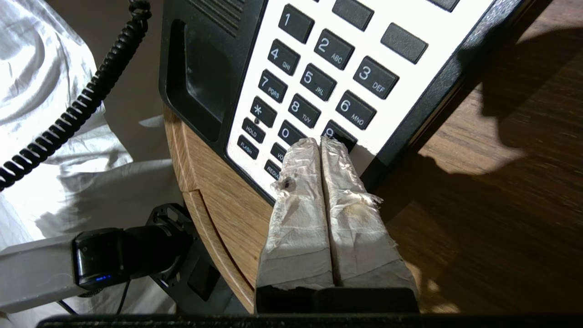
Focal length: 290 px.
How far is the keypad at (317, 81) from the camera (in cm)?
12.8
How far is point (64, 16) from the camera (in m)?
0.41
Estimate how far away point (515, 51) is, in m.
0.11
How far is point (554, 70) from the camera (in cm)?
10.9
